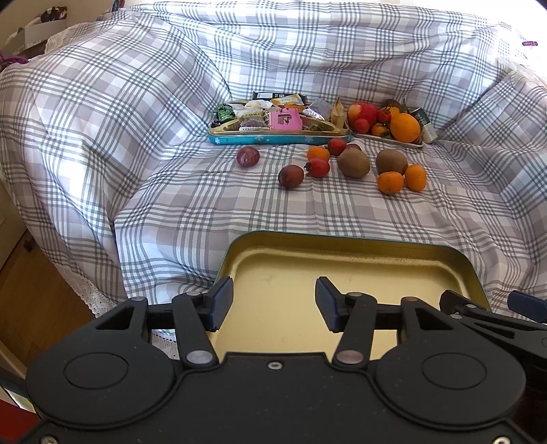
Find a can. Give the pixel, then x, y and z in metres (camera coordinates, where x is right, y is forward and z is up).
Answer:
(425, 125), at (0.395, 0.557, 0.260)

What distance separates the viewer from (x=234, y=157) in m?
0.472

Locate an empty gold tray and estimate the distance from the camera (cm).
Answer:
(342, 241), 30.4 cm

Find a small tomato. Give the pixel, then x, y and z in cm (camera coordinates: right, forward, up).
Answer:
[318, 167], at (6.8, 40.3, 9.0)

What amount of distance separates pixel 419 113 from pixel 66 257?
0.926m

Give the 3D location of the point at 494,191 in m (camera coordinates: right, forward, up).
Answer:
(0.462, 0.391, 0.068)

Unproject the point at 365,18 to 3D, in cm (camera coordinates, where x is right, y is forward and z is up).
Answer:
(21.1, 42.9, 48.5)

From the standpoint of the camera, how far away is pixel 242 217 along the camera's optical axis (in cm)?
34.0

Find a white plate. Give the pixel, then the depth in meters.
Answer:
(392, 141), 0.518 meters

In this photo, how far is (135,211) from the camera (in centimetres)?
36.2

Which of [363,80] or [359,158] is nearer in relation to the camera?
[359,158]

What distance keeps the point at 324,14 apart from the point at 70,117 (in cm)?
56.6

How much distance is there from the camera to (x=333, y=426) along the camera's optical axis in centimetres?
3.8

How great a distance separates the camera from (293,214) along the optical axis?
349mm

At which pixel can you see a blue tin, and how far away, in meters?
(279, 138), 0.499 meters

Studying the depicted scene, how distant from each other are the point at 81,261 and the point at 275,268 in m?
0.365

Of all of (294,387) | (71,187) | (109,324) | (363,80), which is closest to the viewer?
(294,387)

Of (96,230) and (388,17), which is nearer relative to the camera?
(96,230)

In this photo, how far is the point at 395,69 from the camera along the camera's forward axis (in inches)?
20.60

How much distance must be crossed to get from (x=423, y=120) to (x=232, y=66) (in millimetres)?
532

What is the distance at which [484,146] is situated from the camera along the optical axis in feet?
1.307

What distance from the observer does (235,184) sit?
0.398m
